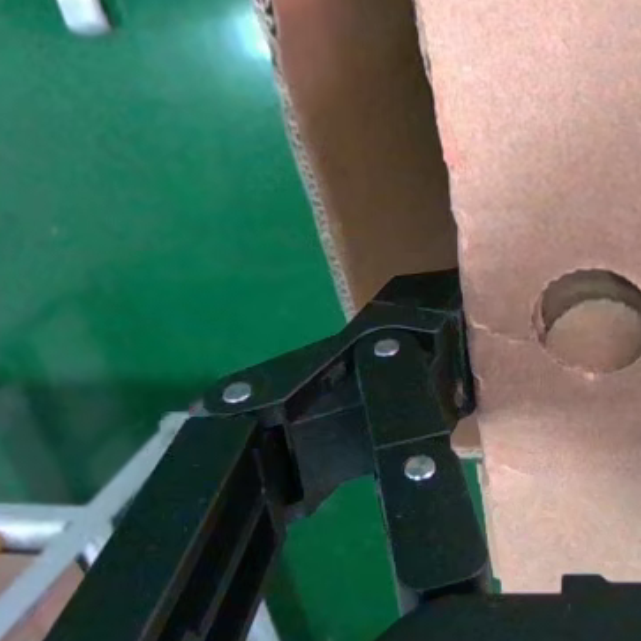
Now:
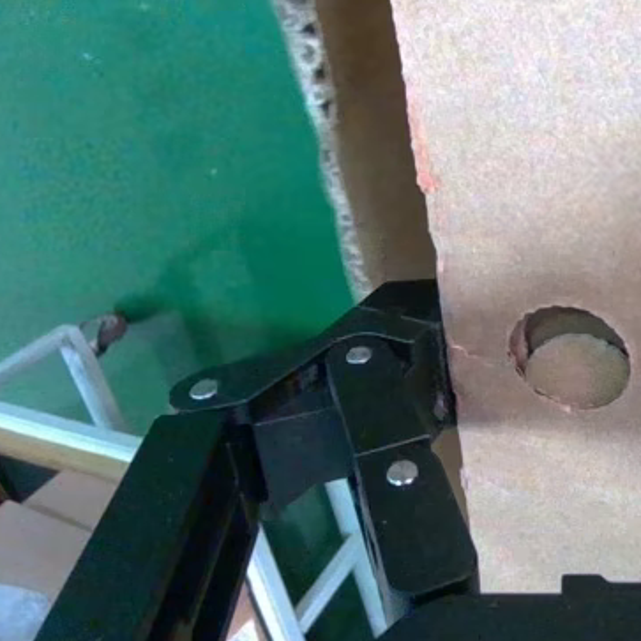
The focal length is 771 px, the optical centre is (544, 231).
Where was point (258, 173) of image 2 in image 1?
[98, 229]
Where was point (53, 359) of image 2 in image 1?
out of view
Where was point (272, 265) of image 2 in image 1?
[120, 321]
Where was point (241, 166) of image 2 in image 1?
[78, 224]
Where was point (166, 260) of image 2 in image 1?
[1, 331]
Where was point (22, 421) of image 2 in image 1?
out of view
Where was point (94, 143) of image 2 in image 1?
out of view
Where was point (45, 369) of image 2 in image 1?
out of view
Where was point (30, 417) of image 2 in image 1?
out of view
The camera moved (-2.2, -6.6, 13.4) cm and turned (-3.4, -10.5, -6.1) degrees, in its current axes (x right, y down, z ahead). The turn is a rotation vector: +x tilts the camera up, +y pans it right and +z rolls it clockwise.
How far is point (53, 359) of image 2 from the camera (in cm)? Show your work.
In image 1: out of view, so can't triangulate
Estimated depth ~ 184.7 cm
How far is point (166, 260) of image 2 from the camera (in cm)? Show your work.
In image 1: (1, 331)
Lens distortion: too large to triangulate
Estimated depth ~ 178.1 cm
